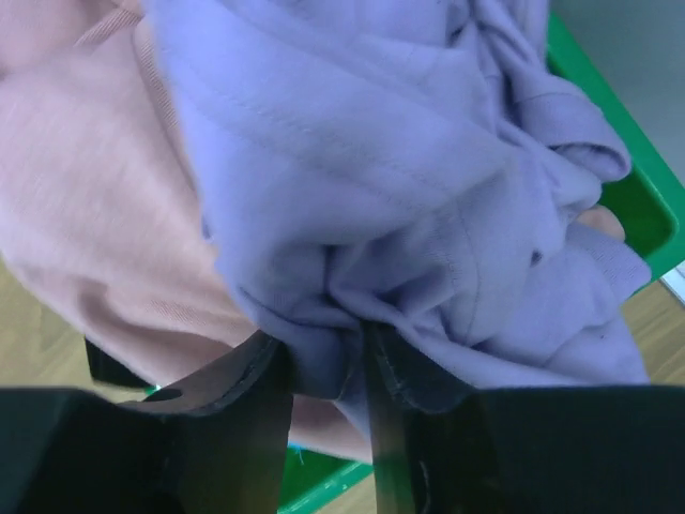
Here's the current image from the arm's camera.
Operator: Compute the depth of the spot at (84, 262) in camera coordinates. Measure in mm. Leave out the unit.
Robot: 140
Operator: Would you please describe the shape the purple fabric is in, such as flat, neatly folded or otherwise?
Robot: Crumpled and bunched up
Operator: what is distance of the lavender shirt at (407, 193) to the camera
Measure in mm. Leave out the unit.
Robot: 100
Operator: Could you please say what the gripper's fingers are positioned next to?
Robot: The gripper's fingers are next to a bunched part of the purple fabric.
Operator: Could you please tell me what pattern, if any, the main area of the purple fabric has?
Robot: Plain, with no print
